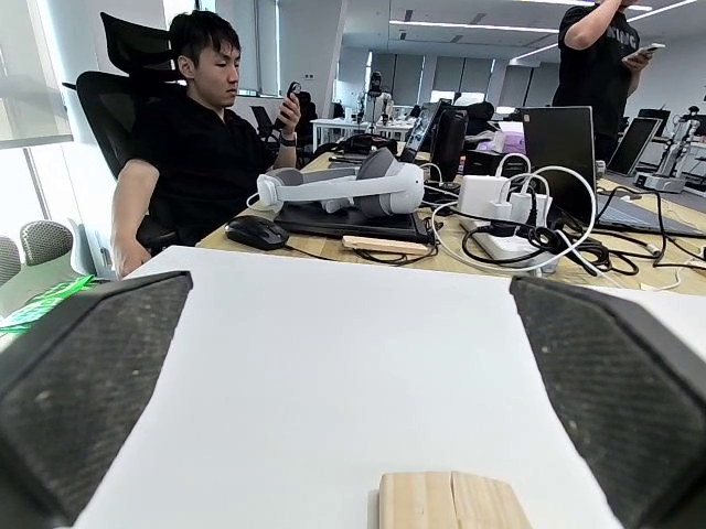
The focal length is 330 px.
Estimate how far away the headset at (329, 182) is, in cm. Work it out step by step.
Physical span ≈ 28.1 cm
Edges: (257, 182), (423, 182)
Span in the image = 423 - 257 = 166 px
Depth = focal length × physical span / span in the image = 330 × 28.1 / 166 = 55.9 cm
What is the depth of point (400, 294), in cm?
39.4
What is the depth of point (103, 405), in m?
0.06
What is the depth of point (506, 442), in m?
0.23
